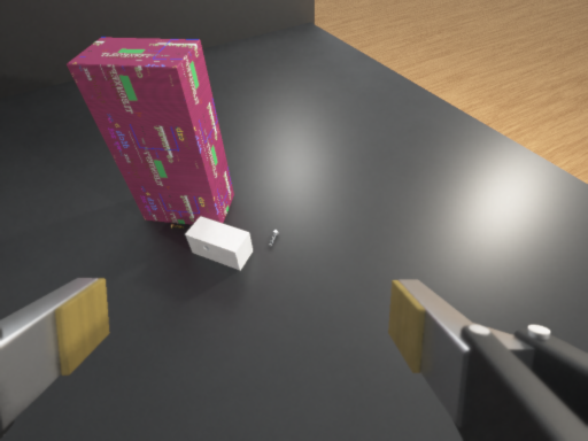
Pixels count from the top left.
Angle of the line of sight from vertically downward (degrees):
43
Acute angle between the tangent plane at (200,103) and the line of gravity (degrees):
0
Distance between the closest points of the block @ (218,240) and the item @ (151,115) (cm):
1.4
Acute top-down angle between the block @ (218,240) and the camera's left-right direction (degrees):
24
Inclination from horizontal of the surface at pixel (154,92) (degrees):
90
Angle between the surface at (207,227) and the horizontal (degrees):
0
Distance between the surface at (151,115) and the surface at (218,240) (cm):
14.8
